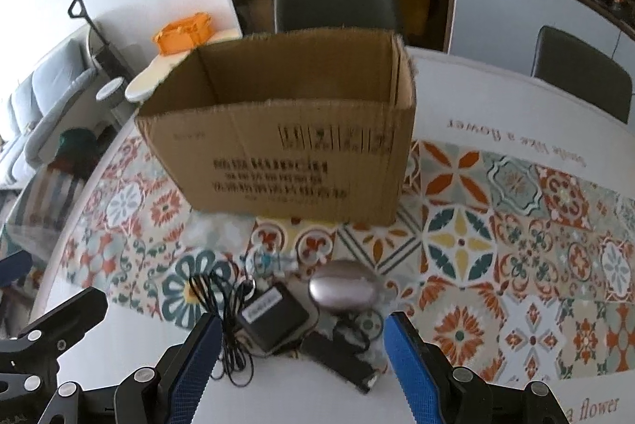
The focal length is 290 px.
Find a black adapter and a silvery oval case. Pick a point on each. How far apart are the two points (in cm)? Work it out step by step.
Black adapter: pixel (273, 316), depth ~ 24.0 cm
Silvery oval case: pixel (340, 290), depth ~ 24.5 cm
Gap across the image ~ 6.2 cm
Depth gap = 24.5 - 24.0 = 0.5 cm
Straight-line distance = sqrt(gap across the image**2 + depth gap**2) = sqrt(6.2**2 + 0.5**2) = 6.2 cm
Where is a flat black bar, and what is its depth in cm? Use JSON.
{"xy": [340, 363], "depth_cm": 21.7}
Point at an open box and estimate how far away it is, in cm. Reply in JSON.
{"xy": [289, 145], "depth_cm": 20.9}
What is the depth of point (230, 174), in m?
0.255
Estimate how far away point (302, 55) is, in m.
0.268
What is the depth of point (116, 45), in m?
1.323
